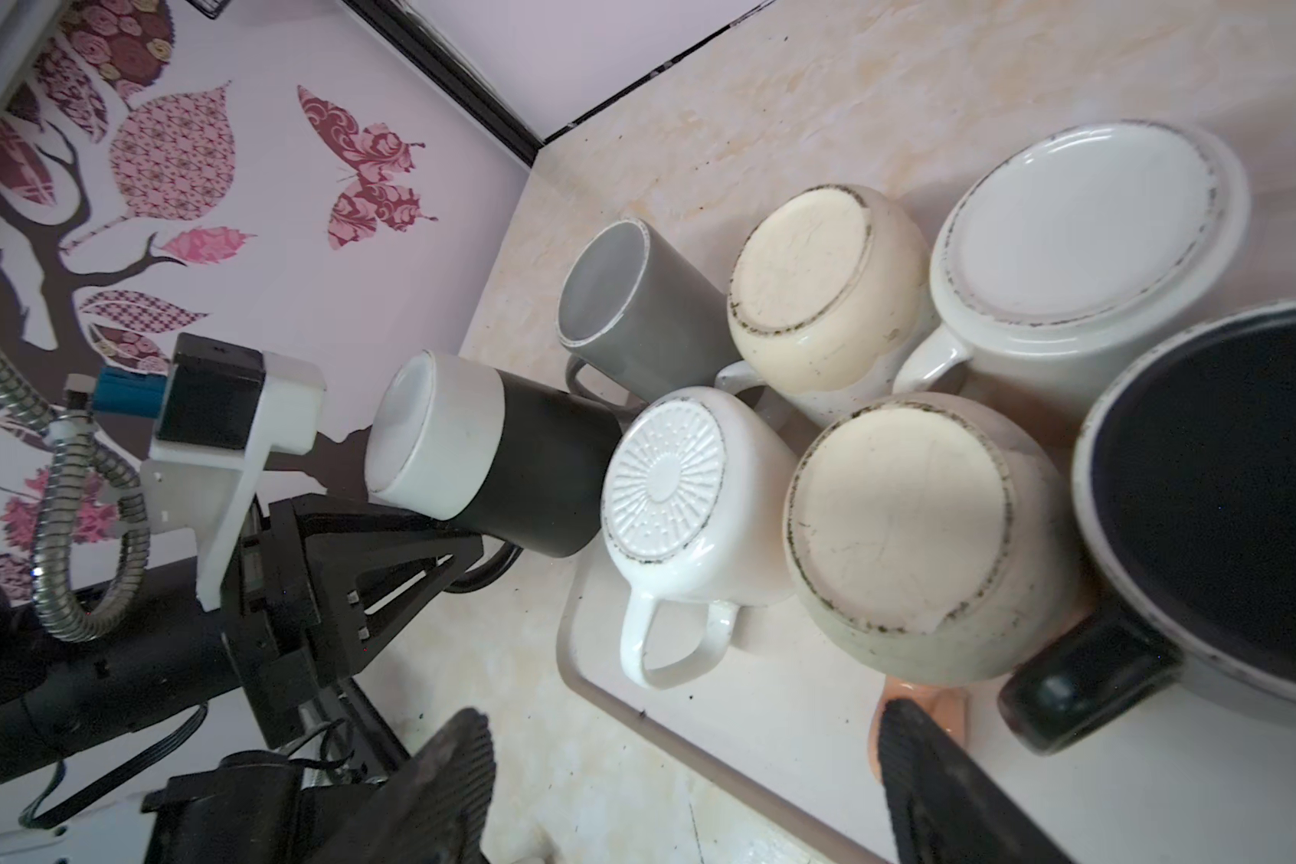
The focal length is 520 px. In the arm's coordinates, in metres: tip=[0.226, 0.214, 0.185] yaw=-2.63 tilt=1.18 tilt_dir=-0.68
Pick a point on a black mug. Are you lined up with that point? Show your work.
Black mug: pixel (1258, 461)
Going straight down, the gripper lands at: (961, 758)
Offset right in the picture ≈ 0.100 m
Offset up in the picture ≈ 0.045 m
Picture right, in the arm's axes = (cos(yaw), sin(yaw)) = (cos(-2.63), sin(-2.63)) = (-0.872, -0.490)
Picture up, in the arm's axes = (-sin(yaw), cos(yaw)) = (0.490, -0.872)
Move = offset right * picture right + offset up * picture up = 0.100 * (-0.872, -0.490) + 0.045 * (0.490, -0.872) = (-0.065, -0.088) m
Target = tip + move = (0.226, 0.214) + (-0.065, -0.088) = (0.161, 0.126) m
Length of the move = sqrt((-0.065)^2 + (-0.088)^2) = 0.109 m
Lined up (within 0.02 m)? 0.109 >= 0.02, so no
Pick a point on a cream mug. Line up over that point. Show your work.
Cream mug: pixel (931, 531)
Going straight down, the gripper lands at: (961, 758)
Offset right in the picture ≈ 0.034 m (measured parallel to the ground, though from here the point appears left of the landing spot)
Offset up in the picture ≈ 0.050 m
Picture right, in the arm's axes = (cos(yaw), sin(yaw)) = (cos(-2.63), sin(-2.63)) = (-0.872, -0.490)
Picture up, in the arm's axes = (-sin(yaw), cos(yaw)) = (0.490, -0.872)
Move = offset right * picture right + offset up * picture up = 0.034 * (-0.872, -0.490) + 0.050 * (0.490, -0.872) = (-0.005, -0.060) m
Target = tip + move = (0.226, 0.214) + (-0.005, -0.060) = (0.221, 0.154) m
Length of the move = sqrt((-0.005)^2 + (-0.060)^2) = 0.060 m
Lined up already (within 0.02 m)? 0.060 >= 0.02, so no
